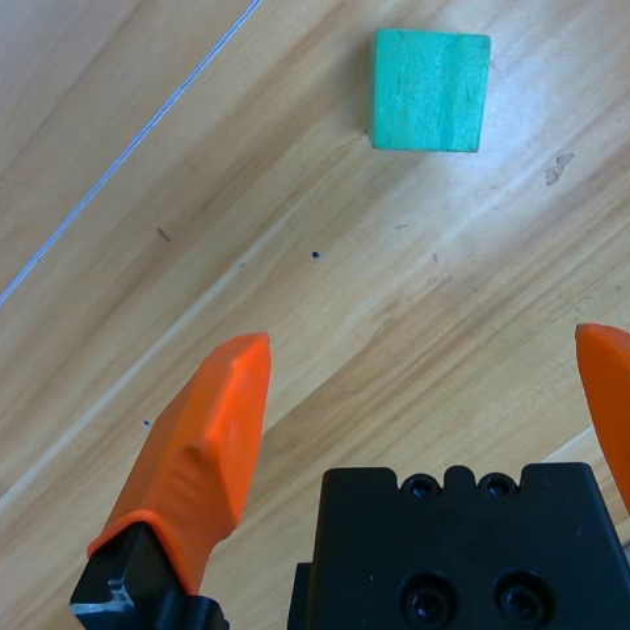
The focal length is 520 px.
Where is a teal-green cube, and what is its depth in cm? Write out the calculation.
Pixel: (429, 75)
Endpoints: (372, 88), (485, 93)
Span in pixels = √((485 − 372)² + (93 − 88)²) = 113 px
Physical span ≈ 4.1 cm
Distance = focal length × physical span / span in pixels = 520 × 4.1 / 113 = 18.9 cm
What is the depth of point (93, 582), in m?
0.070
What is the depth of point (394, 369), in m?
0.285
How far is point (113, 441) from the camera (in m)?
0.288
